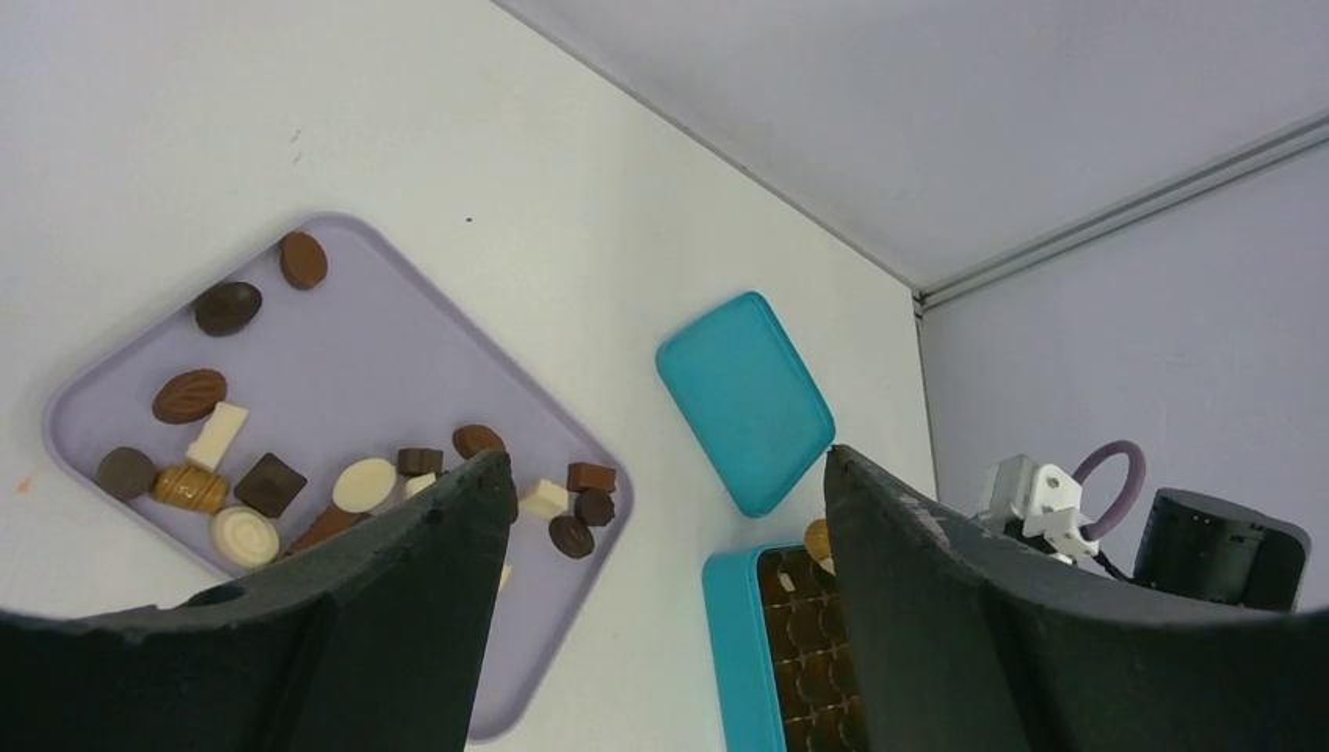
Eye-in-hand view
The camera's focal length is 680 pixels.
> Figure out whether the lavender tray or the chocolate at pixel (270, 486) is nearer the camera. Answer in a sentence.
For the chocolate at pixel (270, 486) versus the lavender tray, closer to the camera is the chocolate.
> Quick check: width of the chocolate at pixel (270, 486)? Answer in a sentence.
The span of the chocolate at pixel (270, 486) from edge to edge is 2.6 cm.
> how far away is the teal lid from the camera in this shot
Answer in a sentence.
The camera is separated from the teal lid by 66.7 cm.
